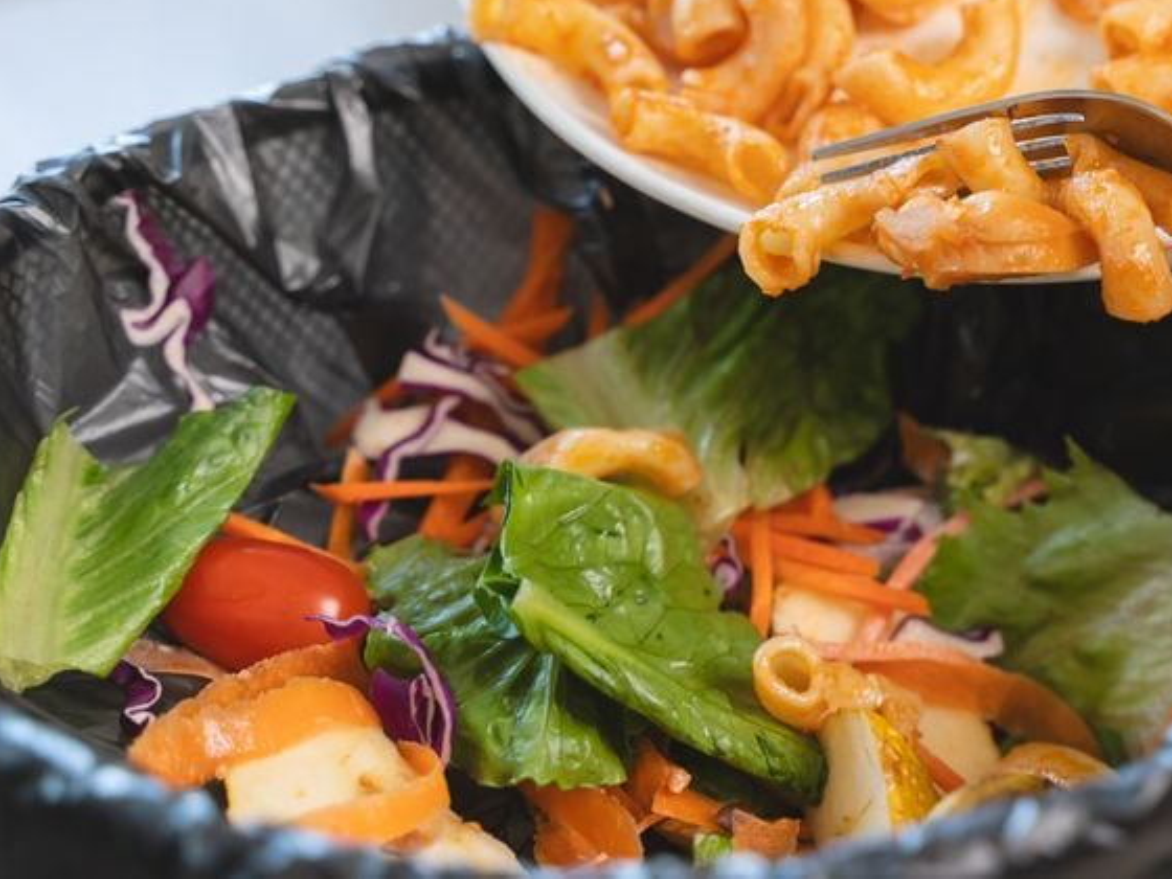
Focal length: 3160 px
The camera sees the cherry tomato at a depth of fifty-four centimetres.
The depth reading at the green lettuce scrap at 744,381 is sixty centimetres.
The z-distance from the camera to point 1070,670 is fifty-seven centimetres.
